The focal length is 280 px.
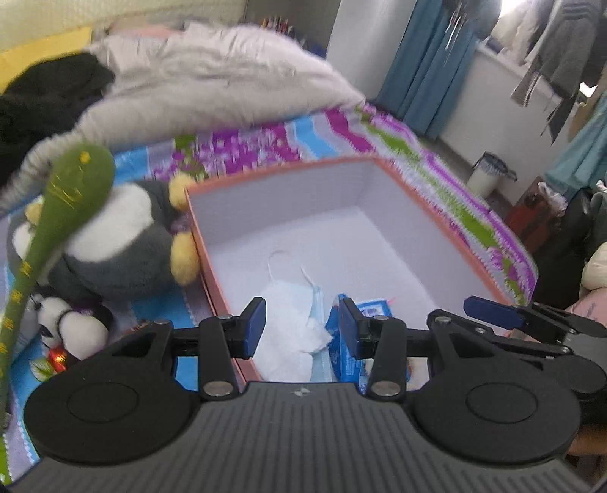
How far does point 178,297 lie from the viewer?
0.345 metres

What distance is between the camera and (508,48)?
0.896 metres

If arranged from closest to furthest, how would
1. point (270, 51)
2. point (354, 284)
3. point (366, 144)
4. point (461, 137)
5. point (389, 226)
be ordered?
1. point (354, 284)
2. point (389, 226)
3. point (366, 144)
4. point (270, 51)
5. point (461, 137)

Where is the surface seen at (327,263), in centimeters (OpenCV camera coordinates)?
(3.7, 3.8, 43.2)

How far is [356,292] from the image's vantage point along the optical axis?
406 millimetres

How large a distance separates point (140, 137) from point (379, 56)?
2018 millimetres

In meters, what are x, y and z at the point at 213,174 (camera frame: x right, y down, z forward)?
(-0.161, -0.115, 0.487)

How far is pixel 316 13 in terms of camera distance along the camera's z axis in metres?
1.445

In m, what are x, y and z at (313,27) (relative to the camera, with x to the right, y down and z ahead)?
(0.068, -1.414, 1.520)

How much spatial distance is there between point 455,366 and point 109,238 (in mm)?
334

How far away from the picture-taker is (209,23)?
1172 mm

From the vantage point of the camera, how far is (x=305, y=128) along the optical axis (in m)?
0.643

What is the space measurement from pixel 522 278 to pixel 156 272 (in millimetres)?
707

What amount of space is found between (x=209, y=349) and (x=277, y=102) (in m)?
0.662

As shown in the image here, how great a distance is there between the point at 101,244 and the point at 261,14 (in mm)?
1914

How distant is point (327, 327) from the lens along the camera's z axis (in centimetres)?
31.8

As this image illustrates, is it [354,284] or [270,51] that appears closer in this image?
[354,284]

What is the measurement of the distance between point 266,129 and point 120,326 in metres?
0.485

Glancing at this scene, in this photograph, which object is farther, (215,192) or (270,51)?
(270,51)

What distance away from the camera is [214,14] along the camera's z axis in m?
1.287

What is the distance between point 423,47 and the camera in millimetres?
1671

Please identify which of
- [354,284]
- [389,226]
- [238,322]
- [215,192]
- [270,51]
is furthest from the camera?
[270,51]
